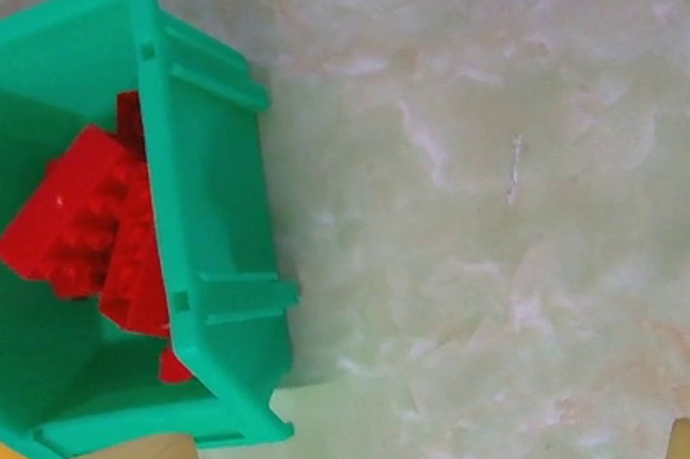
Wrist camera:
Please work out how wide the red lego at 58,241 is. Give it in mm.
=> 37 millimetres
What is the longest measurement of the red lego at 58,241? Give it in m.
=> 0.061 metres
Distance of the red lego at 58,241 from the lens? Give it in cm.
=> 25.0 centimetres
